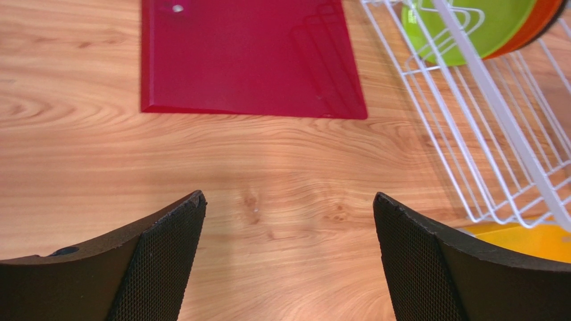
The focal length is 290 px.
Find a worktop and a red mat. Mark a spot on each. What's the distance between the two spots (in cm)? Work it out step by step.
Worktop: at (268, 167), depth ≈ 28.4 cm
Red mat: at (247, 54), depth ≈ 31.2 cm
Gap across the image ≈ 12.5 cm
Depth gap = 31.2 - 28.4 = 2.8 cm
Total distance = sqrt(gap across the image^2 + depth gap^2) = sqrt(12.5^2 + 2.8^2) = 12.8 cm
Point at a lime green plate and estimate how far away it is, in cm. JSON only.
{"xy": [499, 25], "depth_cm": 32.6}
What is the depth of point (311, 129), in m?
0.314
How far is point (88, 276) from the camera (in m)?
0.064
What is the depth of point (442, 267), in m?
0.081
